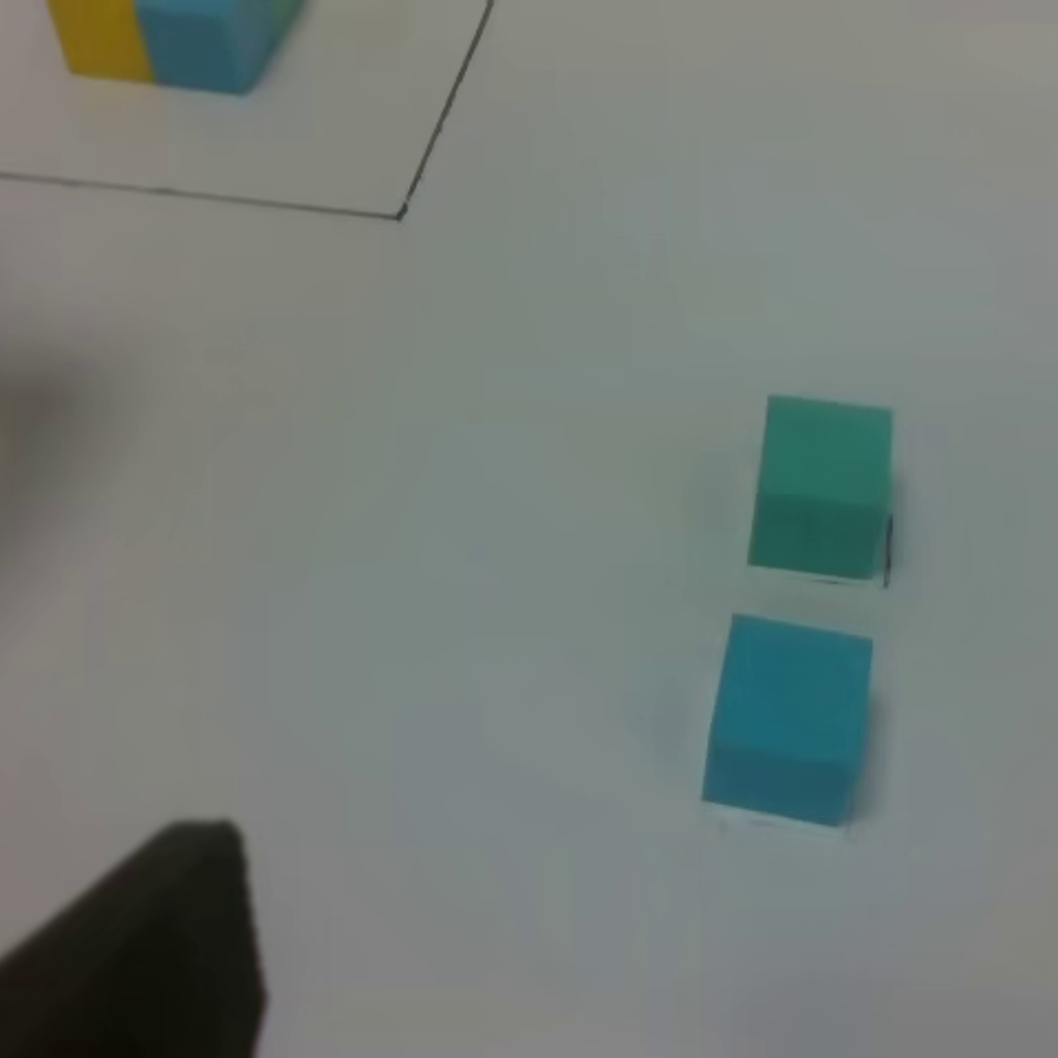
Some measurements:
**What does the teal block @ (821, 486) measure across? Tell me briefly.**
Best guess: 0.04 m.

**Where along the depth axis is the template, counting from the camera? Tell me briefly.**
Maybe 0.57 m.

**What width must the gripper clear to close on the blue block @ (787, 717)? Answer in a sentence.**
It measures about 0.04 m.

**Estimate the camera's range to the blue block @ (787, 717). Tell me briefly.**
Approximately 0.36 m.

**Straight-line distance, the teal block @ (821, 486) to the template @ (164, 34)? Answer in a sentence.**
It's about 0.36 m.

